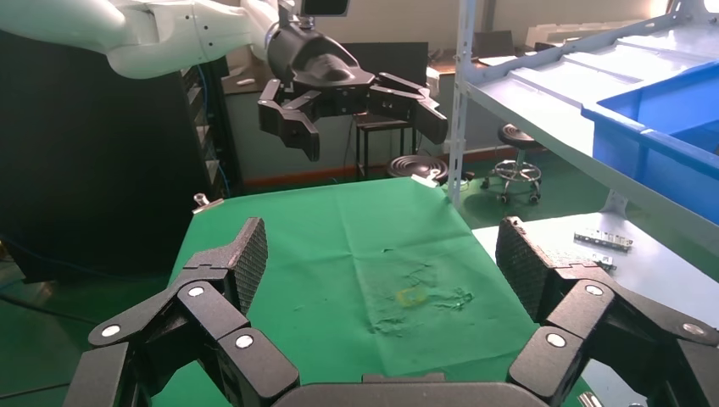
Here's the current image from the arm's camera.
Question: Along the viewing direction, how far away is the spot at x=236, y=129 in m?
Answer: 2.42 m

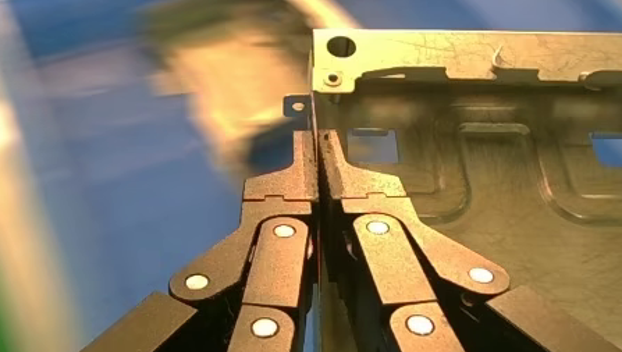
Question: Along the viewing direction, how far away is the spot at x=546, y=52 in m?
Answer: 0.20 m

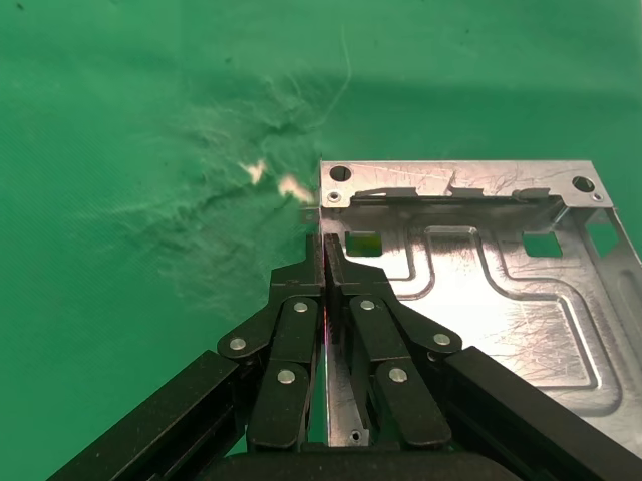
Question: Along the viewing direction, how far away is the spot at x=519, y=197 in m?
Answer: 0.18 m

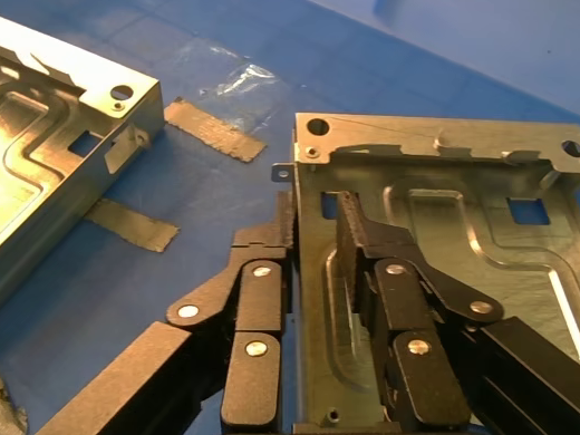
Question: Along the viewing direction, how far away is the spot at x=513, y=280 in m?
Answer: 0.17 m

